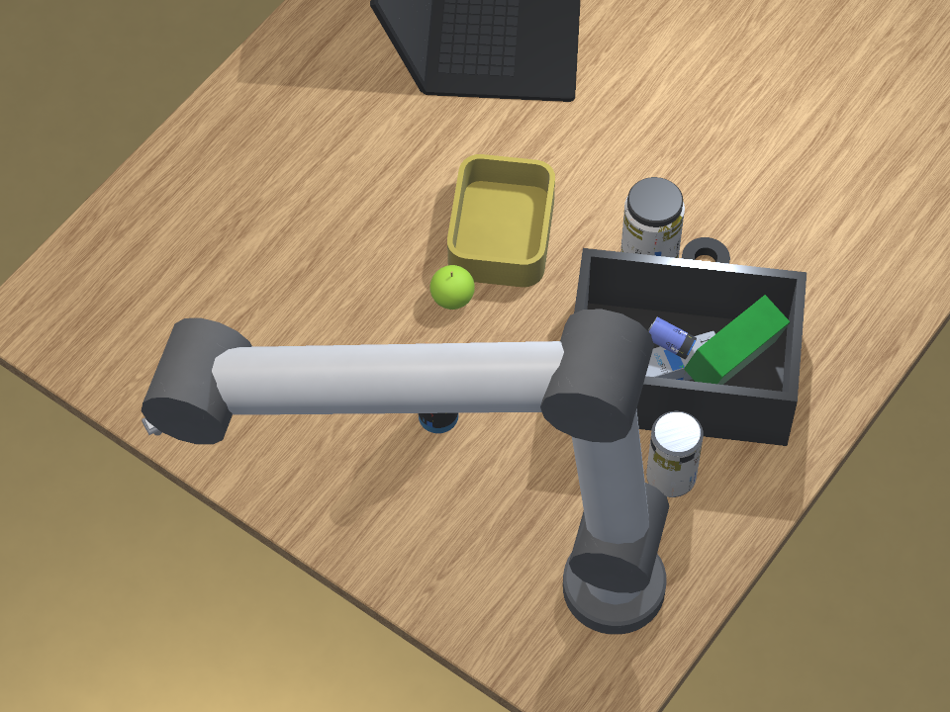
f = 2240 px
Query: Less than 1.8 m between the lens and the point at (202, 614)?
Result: no
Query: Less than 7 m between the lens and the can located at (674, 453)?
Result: yes
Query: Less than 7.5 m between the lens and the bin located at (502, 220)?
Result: yes
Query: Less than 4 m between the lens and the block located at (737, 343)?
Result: yes
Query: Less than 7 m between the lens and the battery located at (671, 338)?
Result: yes
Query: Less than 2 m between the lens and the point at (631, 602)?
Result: no
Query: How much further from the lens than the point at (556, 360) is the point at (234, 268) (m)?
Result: By about 0.72 m.
